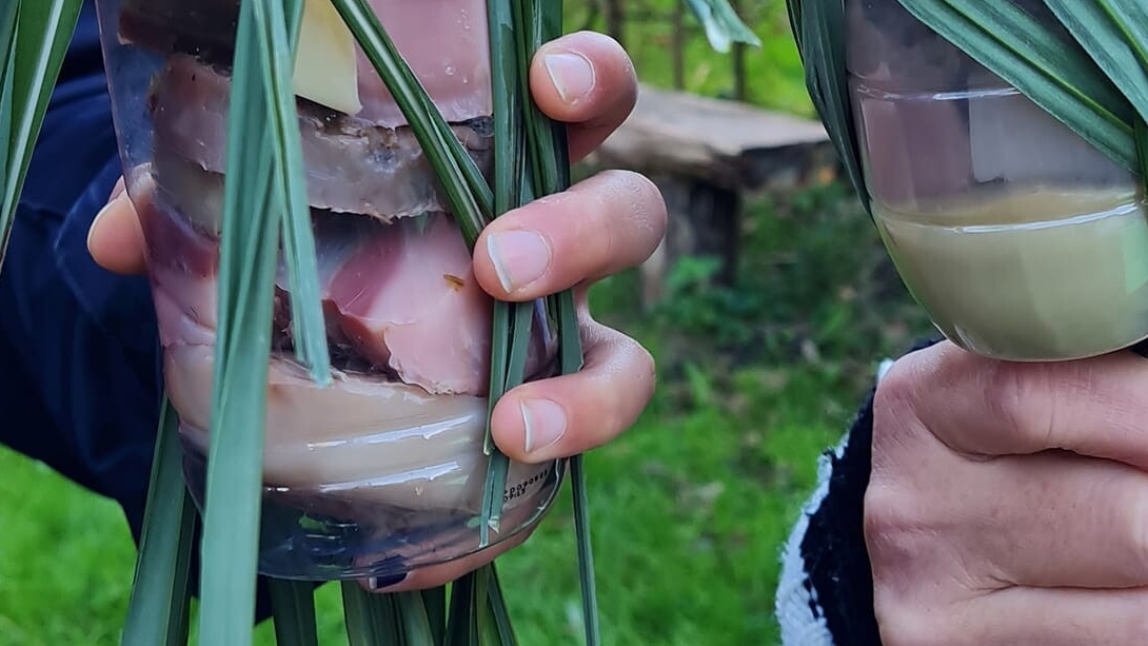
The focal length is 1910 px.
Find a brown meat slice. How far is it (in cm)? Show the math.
Pixel: (324, 143)
Edge pixels: (156, 126), (489, 170)
Size in pixels = sqrt((489 - 156)^2 + (170 - 126)^2) = 336 px
Real size ≈ 5.5 cm
Distance = focal length * real size / size in pixels = 1910 * 5.5 / 336 = 31.3 cm
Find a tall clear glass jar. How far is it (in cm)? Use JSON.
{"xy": [361, 154], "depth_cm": 31.3}
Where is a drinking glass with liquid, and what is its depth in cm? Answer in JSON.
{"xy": [987, 160], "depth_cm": 30.4}
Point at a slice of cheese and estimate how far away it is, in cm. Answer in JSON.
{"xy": [327, 55], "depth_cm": 30.5}
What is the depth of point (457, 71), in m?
0.325
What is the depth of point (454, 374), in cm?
32.2
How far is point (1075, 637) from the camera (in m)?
0.350
